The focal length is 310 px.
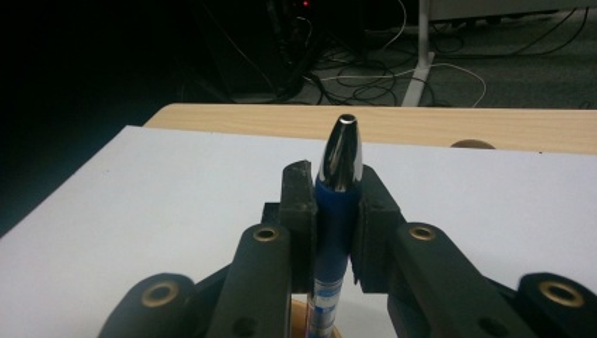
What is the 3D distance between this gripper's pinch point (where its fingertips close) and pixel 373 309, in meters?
0.158

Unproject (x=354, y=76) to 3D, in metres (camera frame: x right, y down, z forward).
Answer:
(0.298, -0.486, 1.625)

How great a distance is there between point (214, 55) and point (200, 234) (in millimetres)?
1346

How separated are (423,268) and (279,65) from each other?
1.560 m

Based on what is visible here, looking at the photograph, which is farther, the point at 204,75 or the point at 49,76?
the point at 204,75

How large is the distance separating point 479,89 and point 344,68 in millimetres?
698

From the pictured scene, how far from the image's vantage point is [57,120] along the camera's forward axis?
941 millimetres

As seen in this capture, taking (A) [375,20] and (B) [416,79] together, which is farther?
(A) [375,20]

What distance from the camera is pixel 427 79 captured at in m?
1.455

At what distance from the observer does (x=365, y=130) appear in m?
0.400

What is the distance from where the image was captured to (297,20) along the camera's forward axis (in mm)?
1713

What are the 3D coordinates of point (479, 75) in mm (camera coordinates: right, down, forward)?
(823, -422, 1379)

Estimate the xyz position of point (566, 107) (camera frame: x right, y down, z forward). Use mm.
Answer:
(992, -223, 1121)

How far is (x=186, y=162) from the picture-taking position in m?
0.421

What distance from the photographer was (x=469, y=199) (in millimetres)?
268

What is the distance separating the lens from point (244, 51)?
57.69 inches

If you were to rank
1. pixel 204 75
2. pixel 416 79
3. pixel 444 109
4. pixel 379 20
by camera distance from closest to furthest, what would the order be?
pixel 444 109, pixel 416 79, pixel 204 75, pixel 379 20

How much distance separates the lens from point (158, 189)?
39.5 cm

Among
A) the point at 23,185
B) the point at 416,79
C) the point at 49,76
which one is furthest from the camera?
the point at 416,79

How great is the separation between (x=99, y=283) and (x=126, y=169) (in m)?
0.184

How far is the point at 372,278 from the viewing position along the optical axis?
0.255ft

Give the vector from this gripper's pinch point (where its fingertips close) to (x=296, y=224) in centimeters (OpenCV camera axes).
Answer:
(-0.9, 0.7, -3.6)

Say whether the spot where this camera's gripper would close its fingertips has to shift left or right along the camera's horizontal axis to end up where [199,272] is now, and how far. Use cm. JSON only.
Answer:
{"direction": "left", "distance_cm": 10.3}

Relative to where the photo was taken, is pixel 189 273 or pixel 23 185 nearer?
pixel 189 273

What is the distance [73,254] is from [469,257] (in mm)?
410

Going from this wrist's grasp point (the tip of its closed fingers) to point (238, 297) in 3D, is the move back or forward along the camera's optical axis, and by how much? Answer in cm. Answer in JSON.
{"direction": "back", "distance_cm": 6.0}

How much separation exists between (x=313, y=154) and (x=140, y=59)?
3.736ft
